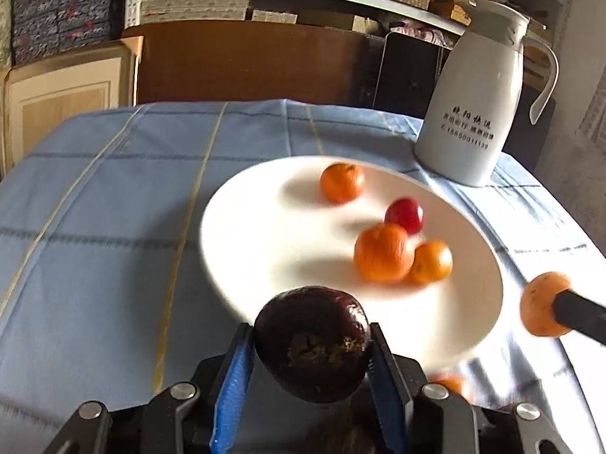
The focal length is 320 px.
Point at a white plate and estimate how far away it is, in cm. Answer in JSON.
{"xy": [261, 234], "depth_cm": 27.2}
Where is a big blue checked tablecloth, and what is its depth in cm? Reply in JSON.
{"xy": [70, 245], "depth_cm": 23.2}
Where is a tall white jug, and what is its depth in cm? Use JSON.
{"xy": [475, 100], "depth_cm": 37.1}
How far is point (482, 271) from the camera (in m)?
0.256
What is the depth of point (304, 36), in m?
0.937
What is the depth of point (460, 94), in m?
0.380
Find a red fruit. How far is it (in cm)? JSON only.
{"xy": [404, 216], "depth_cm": 28.2}
